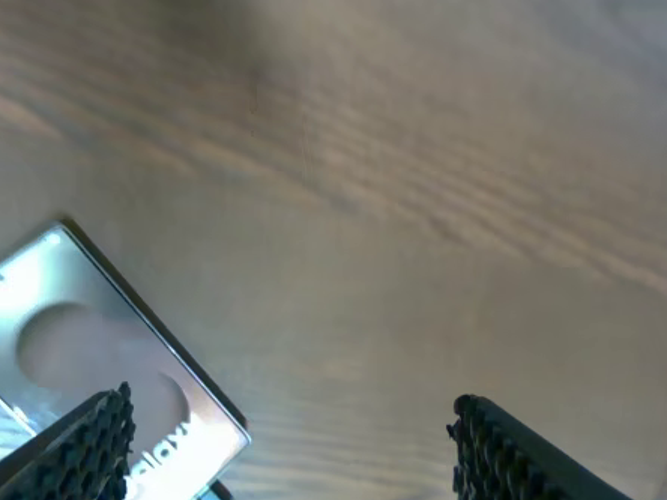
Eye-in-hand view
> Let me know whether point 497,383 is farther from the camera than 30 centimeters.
Yes
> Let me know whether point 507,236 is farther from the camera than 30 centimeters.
Yes
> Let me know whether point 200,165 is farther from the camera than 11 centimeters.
Yes
